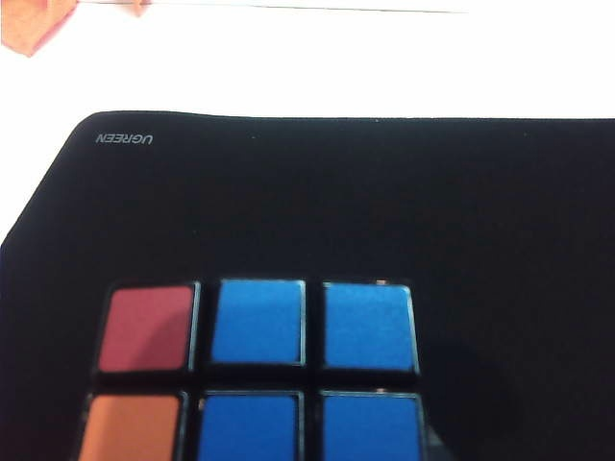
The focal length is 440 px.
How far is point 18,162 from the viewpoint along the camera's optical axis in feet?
0.862

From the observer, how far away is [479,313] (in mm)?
163

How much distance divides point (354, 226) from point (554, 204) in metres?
0.083

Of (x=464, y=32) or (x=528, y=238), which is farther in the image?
(x=464, y=32)

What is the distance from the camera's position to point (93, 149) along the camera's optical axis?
25.1cm

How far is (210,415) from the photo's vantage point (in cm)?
7.3

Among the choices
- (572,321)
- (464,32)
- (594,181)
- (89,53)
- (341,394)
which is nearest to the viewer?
(341,394)

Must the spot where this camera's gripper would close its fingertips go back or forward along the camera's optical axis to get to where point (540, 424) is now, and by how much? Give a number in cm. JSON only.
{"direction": "forward", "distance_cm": 4.4}

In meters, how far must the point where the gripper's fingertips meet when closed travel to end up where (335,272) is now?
0.091

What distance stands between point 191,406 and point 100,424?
15 mm

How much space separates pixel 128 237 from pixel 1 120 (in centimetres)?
15.9

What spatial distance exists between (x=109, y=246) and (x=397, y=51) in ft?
0.621

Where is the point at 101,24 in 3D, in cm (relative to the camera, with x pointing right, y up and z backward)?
(-16.0, 15.5, -33.2)

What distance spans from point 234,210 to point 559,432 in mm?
154

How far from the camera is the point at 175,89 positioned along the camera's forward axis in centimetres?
27.2

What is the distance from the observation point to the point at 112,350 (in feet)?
0.256

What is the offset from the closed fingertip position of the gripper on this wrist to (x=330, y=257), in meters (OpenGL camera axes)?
(0.016, 0.025, -0.091)

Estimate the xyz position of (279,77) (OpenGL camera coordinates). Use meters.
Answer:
(-0.020, 0.091, -0.261)

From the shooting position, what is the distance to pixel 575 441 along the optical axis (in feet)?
0.447

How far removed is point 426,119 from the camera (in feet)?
0.720

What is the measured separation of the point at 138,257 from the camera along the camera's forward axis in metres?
0.205

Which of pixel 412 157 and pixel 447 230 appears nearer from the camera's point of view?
pixel 447 230

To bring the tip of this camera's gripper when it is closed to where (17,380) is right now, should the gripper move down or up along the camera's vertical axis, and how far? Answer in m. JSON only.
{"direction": "down", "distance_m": 0.026}

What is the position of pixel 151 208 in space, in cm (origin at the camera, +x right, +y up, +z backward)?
(-8.1, 1.0, -21.9)

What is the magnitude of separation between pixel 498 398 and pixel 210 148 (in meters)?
0.177

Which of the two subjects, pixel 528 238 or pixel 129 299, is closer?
pixel 129 299

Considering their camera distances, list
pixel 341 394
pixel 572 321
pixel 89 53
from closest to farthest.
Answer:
pixel 341 394, pixel 572 321, pixel 89 53
